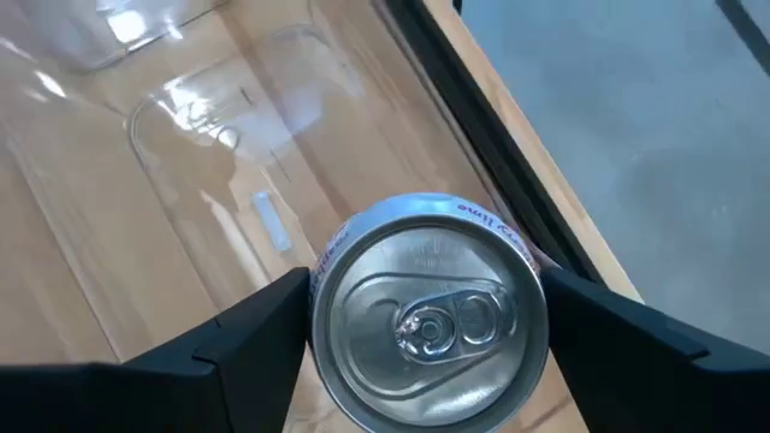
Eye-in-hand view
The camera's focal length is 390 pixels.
How far must the fingertips go to be at the can?

Approximately 0.018 meters.

